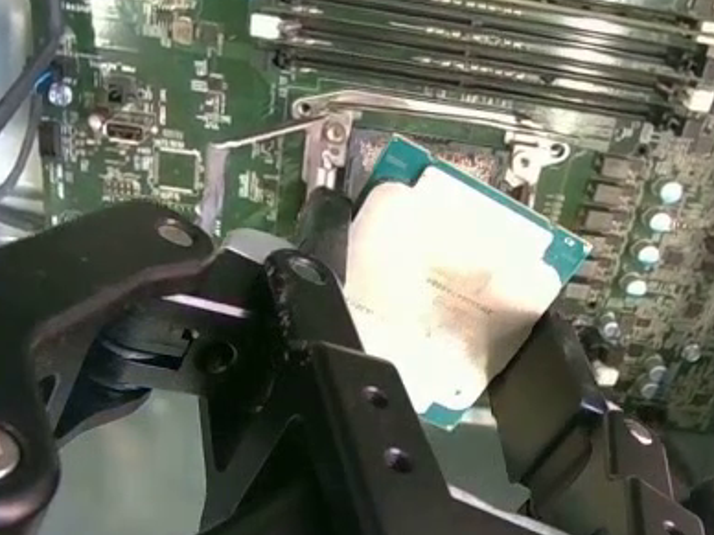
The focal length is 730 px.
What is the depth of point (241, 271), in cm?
11.5
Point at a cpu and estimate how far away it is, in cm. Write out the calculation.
Location: (453, 300)
Endpoints: (350, 235), (523, 340)
Apparent size = √((523 − 350)² + (340 − 235)²) = 202 px
True size ≈ 4.1 cm
Depth = focal length × true size ÷ apparent size = 730 × 4.1 ÷ 202 = 14.8 cm
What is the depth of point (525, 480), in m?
0.132
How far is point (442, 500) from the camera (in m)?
0.076
